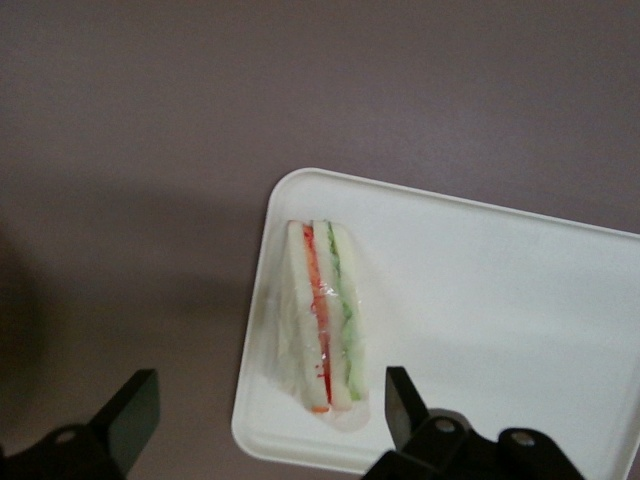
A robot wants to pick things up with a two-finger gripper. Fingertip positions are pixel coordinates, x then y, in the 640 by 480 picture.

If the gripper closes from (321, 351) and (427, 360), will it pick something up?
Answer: No

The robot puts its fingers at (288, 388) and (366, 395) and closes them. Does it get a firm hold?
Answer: Yes

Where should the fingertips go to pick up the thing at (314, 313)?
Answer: [[281, 374], [379, 365]]

